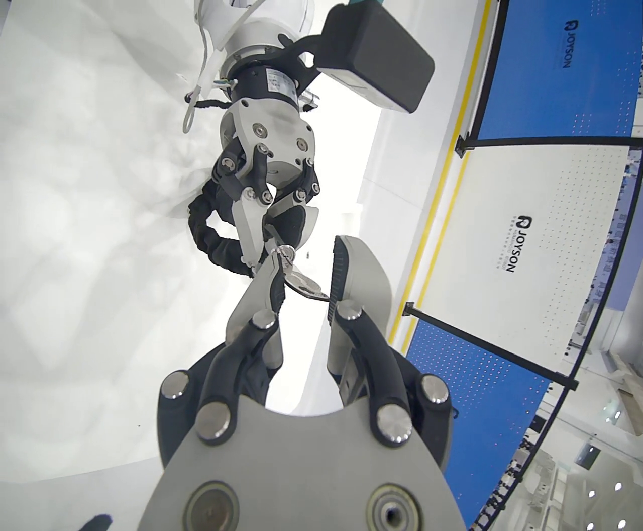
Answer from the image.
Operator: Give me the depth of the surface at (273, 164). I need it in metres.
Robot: 0.181 metres from the camera.
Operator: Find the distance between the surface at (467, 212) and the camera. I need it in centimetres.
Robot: That's 206.6 centimetres.
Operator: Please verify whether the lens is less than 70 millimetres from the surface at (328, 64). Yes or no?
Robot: no
